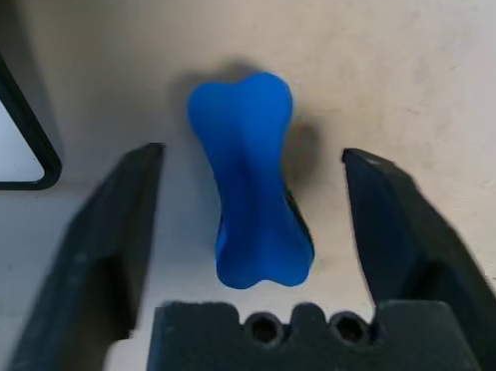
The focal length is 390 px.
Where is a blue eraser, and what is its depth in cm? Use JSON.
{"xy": [240, 121], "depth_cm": 11.7}
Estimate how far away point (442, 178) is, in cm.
13.8
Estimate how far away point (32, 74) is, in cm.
15.3
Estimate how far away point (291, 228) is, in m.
0.12
